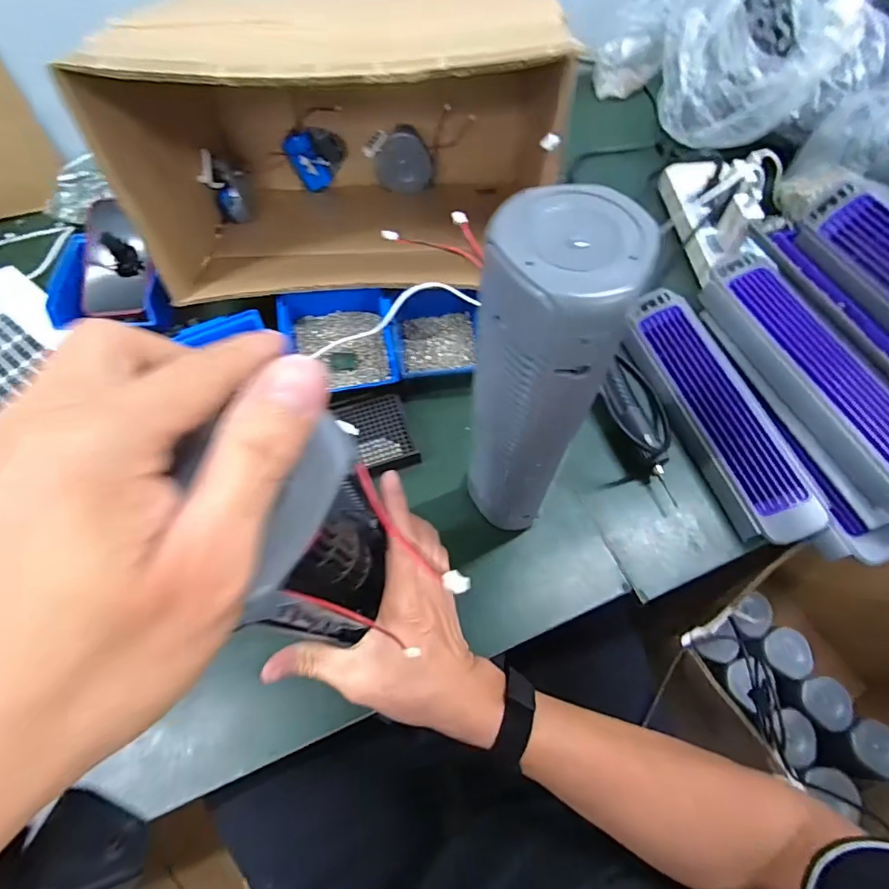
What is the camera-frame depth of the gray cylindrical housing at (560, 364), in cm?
35.8
